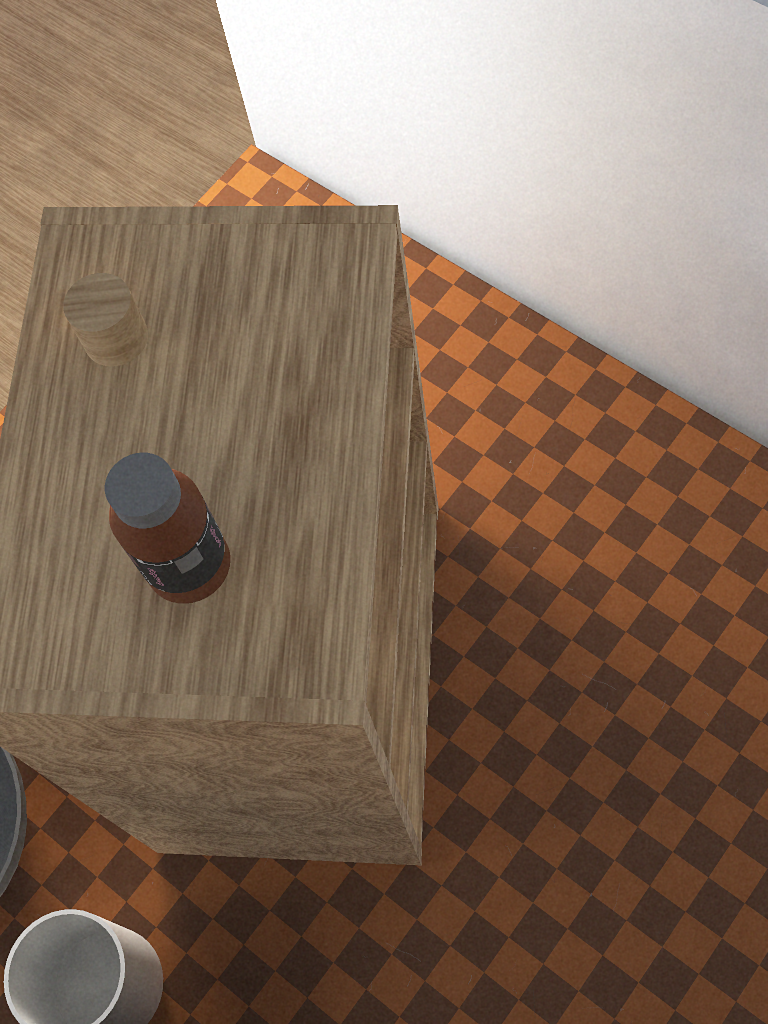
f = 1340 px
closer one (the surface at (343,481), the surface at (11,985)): The surface at (343,481).
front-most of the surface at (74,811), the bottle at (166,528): The bottle at (166,528).
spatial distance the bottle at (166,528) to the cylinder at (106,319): 14.7cm.
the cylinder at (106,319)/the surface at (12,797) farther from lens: The surface at (12,797).
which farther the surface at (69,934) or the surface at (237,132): The surface at (237,132).
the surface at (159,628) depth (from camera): 64.2cm.
